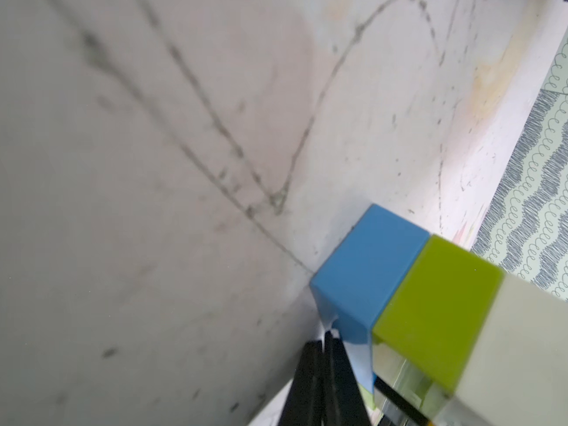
[request] Range to the lime green brick? In centimetres, please. Round it.
[reply] 7
[request] Measure the lime green brick for me, longest side. In centimetres, please. Round it.
[reply] 3
